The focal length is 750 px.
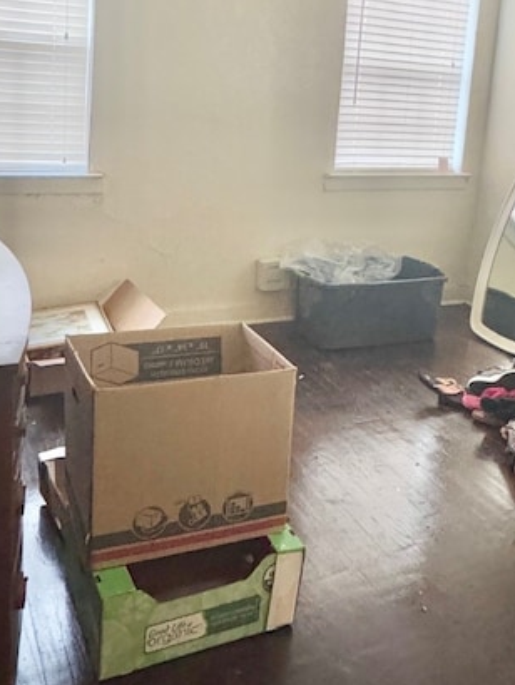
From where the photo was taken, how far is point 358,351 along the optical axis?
3.83 metres

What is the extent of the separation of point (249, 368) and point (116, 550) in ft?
1.88

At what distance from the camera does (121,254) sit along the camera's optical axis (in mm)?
3722

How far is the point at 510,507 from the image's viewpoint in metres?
2.60

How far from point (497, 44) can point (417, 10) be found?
59 centimetres

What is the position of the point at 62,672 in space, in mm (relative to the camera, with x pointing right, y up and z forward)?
(-427, -715, 1877)

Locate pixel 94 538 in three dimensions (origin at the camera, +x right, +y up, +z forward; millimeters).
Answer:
(-357, -420, 1808)

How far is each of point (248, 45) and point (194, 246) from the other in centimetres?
107

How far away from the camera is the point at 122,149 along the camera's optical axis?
3.55m

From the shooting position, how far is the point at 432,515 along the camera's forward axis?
2532 millimetres

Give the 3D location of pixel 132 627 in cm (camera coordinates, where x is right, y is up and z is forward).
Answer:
(-27, -60, 181)

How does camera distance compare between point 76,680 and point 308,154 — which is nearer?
point 76,680

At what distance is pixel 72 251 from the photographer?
361 cm

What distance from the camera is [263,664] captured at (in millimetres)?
1917

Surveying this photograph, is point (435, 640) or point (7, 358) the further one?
point (435, 640)

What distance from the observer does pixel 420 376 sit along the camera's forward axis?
3565 millimetres

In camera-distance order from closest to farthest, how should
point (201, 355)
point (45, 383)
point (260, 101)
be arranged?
point (201, 355) → point (45, 383) → point (260, 101)

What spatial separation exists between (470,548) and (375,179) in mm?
2392

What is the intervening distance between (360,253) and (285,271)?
454mm

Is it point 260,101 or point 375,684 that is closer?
point 375,684

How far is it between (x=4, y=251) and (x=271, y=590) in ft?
3.39

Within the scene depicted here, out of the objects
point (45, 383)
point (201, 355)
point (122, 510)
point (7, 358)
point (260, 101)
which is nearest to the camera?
point (7, 358)

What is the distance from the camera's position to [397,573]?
2254 millimetres
